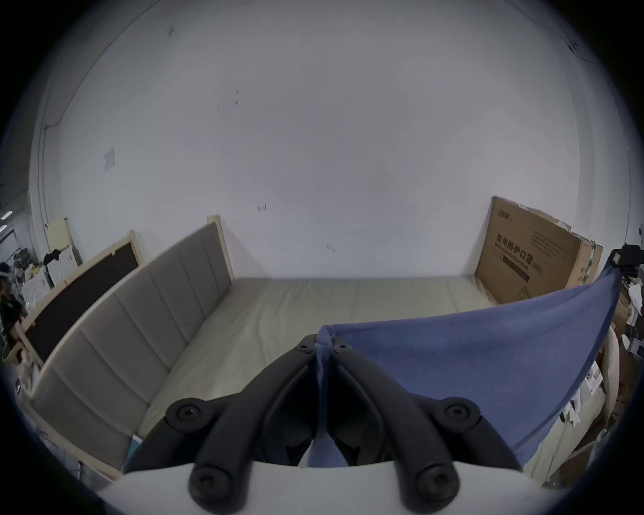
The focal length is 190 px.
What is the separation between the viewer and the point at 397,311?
75.3 cm

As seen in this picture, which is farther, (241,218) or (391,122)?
(241,218)

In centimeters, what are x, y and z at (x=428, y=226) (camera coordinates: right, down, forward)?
(53.9, -16.4, 86.3)

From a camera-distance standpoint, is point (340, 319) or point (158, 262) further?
point (340, 319)

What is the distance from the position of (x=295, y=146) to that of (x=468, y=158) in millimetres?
843

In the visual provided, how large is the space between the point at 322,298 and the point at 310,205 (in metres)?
0.436

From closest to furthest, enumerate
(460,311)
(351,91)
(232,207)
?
1. (351,91)
2. (460,311)
3. (232,207)

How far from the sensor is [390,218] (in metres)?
0.865

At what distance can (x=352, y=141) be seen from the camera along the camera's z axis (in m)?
0.717

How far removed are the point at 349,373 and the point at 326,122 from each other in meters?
0.880

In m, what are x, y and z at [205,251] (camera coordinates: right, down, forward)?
(-0.542, -0.032, 0.784)

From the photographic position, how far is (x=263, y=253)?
99.9 cm

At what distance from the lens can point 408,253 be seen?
3.082 feet

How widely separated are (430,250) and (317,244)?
0.609 m

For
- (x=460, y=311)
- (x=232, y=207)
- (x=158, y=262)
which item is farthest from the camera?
(x=232, y=207)

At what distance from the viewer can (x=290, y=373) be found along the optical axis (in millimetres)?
72

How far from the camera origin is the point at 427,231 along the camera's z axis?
0.877 meters

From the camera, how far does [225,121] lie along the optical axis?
2.249 ft

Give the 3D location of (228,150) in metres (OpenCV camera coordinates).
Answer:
(-0.454, -0.523, 0.755)

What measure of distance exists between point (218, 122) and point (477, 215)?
1.420 metres

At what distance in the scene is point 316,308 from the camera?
801 millimetres

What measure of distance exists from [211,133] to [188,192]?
13.80 inches
